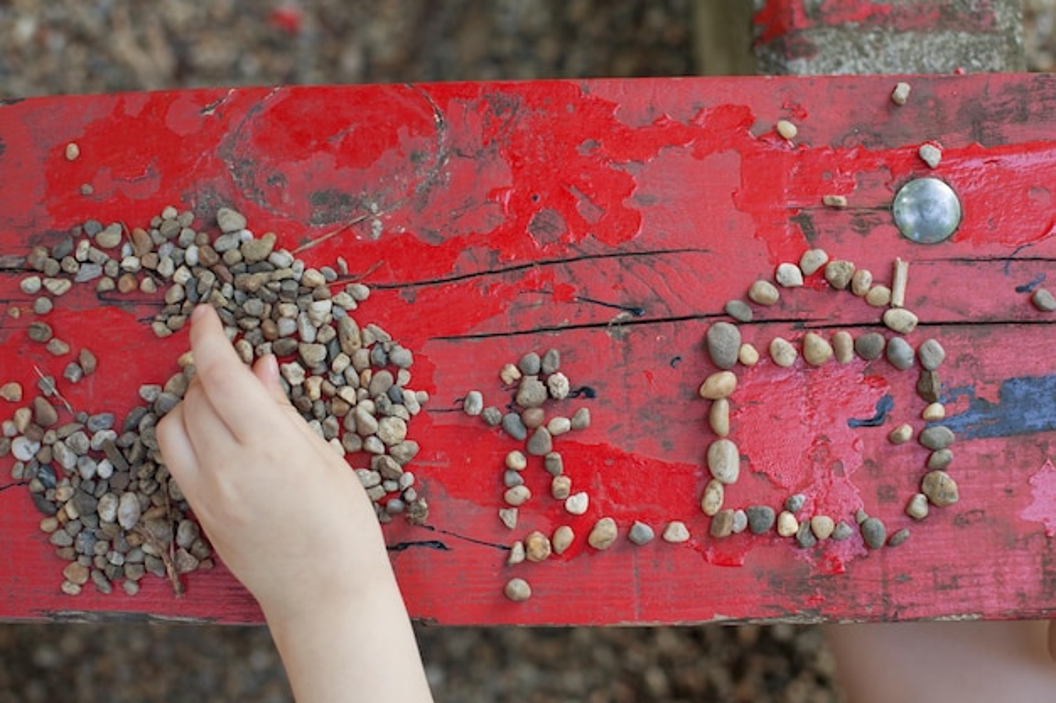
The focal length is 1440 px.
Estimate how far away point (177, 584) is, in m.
0.667
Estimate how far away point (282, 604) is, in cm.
63.8
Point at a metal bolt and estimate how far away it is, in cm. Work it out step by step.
Position in the image: (926, 211)
Edges: (894, 198), (959, 223)
Apparent span = sqrt((959 - 894)**2 + (223 - 198)**2) = 70 px
True span ~ 3.2 cm
Distance from the camera = focal length * true span / apparent span = 1440 * 3.2 / 70 = 65.8 cm
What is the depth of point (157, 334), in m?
0.671
